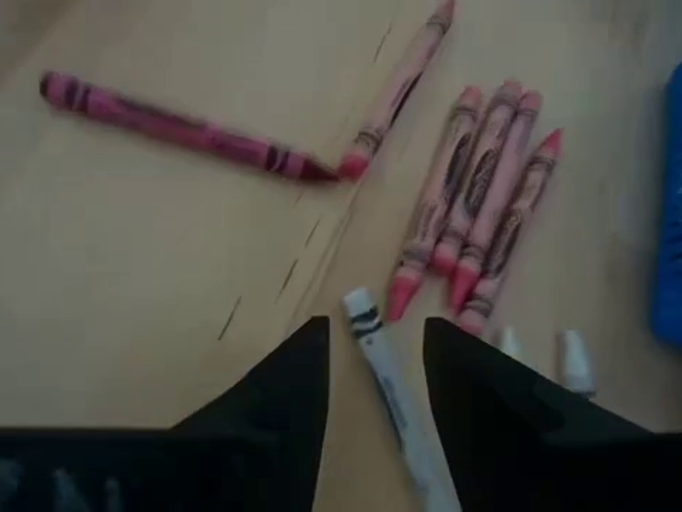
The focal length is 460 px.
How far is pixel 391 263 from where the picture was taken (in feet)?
0.48

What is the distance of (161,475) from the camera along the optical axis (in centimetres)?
3.4

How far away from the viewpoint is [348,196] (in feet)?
0.49

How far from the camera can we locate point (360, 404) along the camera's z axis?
0.13m

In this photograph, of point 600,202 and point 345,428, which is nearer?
point 345,428

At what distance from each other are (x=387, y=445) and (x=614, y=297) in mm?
99

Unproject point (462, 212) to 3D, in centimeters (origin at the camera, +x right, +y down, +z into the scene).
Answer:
(3.9, -1.4, 15.0)

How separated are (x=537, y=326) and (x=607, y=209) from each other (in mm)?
58

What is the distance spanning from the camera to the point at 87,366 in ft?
0.39

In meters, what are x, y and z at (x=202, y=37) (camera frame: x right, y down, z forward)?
(-0.047, -0.074, 0.155)

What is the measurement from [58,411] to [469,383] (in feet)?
0.33

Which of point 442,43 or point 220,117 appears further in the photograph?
point 442,43

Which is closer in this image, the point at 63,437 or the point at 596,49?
the point at 63,437

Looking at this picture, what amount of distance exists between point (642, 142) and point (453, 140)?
92 mm

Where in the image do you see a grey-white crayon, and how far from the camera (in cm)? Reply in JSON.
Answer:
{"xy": [381, 376], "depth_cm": 13.4}

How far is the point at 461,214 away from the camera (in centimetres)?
15.0

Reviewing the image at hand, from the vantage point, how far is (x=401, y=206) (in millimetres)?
153

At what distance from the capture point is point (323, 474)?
123 millimetres
